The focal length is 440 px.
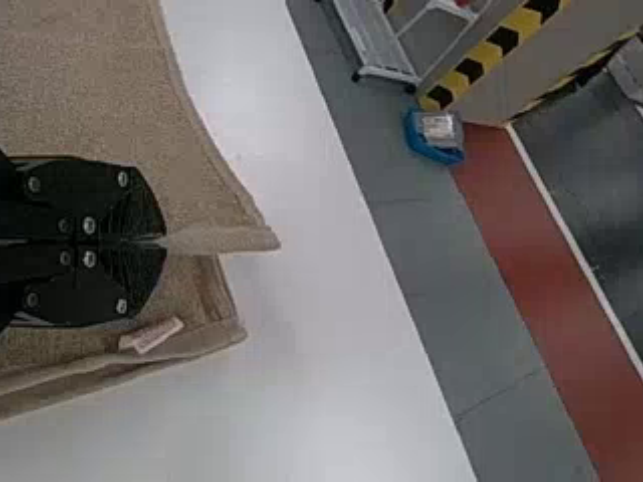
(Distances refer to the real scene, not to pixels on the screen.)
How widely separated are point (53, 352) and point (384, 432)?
0.738 ft

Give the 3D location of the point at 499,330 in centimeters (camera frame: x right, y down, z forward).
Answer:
(73.6, 37.1, 182.1)

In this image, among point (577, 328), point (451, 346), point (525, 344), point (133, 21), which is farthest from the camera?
point (577, 328)

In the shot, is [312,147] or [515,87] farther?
[515,87]

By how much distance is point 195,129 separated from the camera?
0.33 meters

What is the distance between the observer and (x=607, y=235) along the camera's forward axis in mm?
3008

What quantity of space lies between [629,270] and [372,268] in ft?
10.69

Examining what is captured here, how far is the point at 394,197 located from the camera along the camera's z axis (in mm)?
1821

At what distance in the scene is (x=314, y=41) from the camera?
2.02 meters

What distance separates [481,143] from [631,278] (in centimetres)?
144.9

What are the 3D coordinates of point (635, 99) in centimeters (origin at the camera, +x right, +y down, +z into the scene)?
(396.8, -179.0, 554.2)

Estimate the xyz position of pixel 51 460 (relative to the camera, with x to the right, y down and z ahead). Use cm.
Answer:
(-13.3, 10.8, 21.0)

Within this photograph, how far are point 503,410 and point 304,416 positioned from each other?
157.5 centimetres

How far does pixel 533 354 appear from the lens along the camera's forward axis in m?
1.88

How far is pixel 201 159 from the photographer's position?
317mm

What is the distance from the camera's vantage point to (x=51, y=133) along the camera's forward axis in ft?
0.87

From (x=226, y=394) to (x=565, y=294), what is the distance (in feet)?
7.94

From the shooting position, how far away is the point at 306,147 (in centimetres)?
40.8

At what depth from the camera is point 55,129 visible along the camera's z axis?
0.876 ft

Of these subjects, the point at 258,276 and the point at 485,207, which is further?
the point at 485,207

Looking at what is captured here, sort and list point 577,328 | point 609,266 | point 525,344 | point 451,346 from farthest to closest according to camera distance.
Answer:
point 609,266 > point 577,328 > point 525,344 > point 451,346

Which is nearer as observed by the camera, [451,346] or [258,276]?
[258,276]

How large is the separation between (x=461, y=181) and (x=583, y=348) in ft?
3.30
